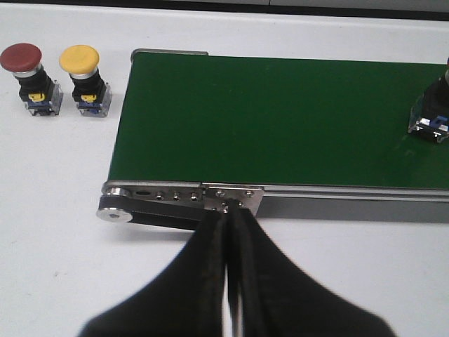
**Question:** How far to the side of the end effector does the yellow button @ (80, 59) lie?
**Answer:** 13.9 cm to the left.

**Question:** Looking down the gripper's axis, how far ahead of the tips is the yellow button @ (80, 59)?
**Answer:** 25.9 cm.

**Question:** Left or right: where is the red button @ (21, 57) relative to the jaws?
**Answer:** Left.

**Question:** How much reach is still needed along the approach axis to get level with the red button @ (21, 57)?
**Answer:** 25.6 cm.

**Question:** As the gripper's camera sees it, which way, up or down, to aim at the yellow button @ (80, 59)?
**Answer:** Up.

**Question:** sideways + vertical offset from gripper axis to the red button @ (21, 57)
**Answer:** 19.4 cm to the left, then 4.1 cm up.

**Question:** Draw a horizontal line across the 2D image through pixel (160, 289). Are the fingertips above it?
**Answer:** Yes.

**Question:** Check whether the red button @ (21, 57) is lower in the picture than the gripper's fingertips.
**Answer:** No.

